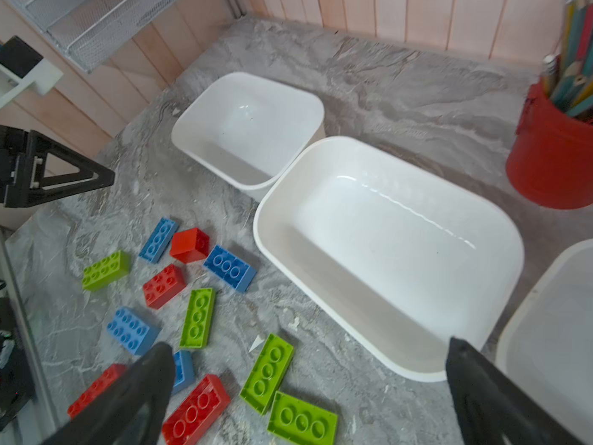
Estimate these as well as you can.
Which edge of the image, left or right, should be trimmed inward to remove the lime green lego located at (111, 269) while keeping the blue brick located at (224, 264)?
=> left
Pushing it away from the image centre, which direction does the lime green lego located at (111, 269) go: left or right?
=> left
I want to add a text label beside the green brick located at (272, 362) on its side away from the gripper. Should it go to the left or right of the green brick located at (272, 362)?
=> left
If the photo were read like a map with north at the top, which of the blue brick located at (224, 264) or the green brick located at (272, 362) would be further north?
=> the blue brick
